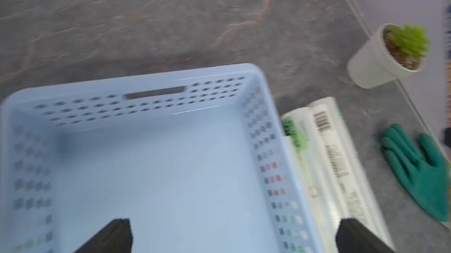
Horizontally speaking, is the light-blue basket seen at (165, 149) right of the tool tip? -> No
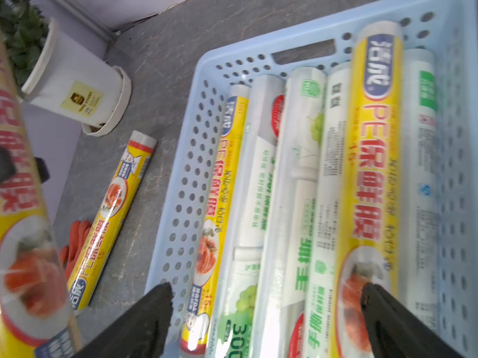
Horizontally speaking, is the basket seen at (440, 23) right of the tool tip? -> Yes
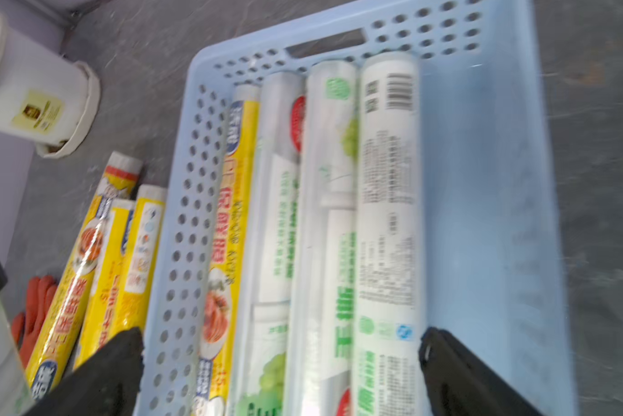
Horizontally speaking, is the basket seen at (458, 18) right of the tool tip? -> Yes
